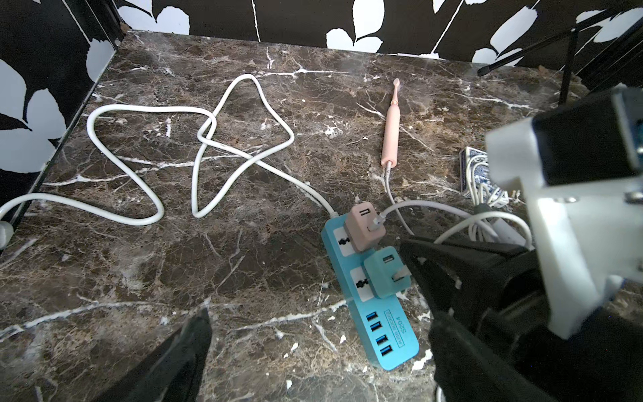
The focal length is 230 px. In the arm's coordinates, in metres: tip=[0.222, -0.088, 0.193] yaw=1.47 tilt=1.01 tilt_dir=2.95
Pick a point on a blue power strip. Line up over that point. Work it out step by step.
Blue power strip: at (379, 334)
Where the gripper would land: (293, 332)
Offset right in the image ≈ 0.088 m
Offset up in the image ≈ -0.002 m
Image right, in the arm's axes = (cos(yaw), sin(yaw)) = (cos(1.47), sin(1.47)) = (0.101, 0.995)
Image up, in the arm's axes = (-sin(yaw), cos(yaw)) = (-0.995, 0.101)
Move = offset right * image right + offset up * image up = 0.088 * (0.101, 0.995) + (-0.002) * (-0.995, 0.101) = (0.011, 0.087) m
Goal = tip + move = (0.222, -0.088) + (0.011, 0.087) = (0.233, -0.001) m
Length of the move = sqrt(0.011^2 + 0.087^2) = 0.088 m
Lined up before the move (within 0.02 m)? 0.088 >= 0.02, so no
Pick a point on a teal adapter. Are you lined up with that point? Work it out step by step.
Teal adapter: at (382, 274)
Where the gripper would land: (293, 332)
Offset right in the image ≈ 0.082 m
Offset up in the image ≈ 0.044 m
Image right, in the arm's axes = (cos(yaw), sin(yaw)) = (cos(1.47), sin(1.47)) = (0.101, 0.995)
Image up, in the arm's axes = (-sin(yaw), cos(yaw)) = (-0.995, 0.101)
Move = offset right * image right + offset up * image up = 0.082 * (0.101, 0.995) + 0.044 * (-0.995, 0.101) = (-0.035, 0.086) m
Goal = tip + move = (0.222, -0.088) + (-0.035, 0.086) = (0.187, -0.002) m
Length of the move = sqrt((-0.035)^2 + 0.086^2) = 0.093 m
Lined up (within 0.02 m)? 0.093 >= 0.02, so no
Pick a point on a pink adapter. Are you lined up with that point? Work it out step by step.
Pink adapter: at (362, 226)
Where the gripper would land: (293, 332)
Offset right in the image ≈ 0.065 m
Offset up in the image ≈ 0.090 m
Image right, in the arm's axes = (cos(yaw), sin(yaw)) = (cos(1.47), sin(1.47)) = (0.101, 0.995)
Image up, in the arm's axes = (-sin(yaw), cos(yaw)) = (-0.995, 0.101)
Move = offset right * image right + offset up * image up = 0.065 * (0.101, 0.995) + 0.090 * (-0.995, 0.101) = (-0.083, 0.074) m
Goal = tip + move = (0.222, -0.088) + (-0.083, 0.074) = (0.139, -0.014) m
Length of the move = sqrt((-0.083)^2 + 0.074^2) = 0.111 m
Lined up (within 0.02 m)? 0.111 >= 0.02, so no
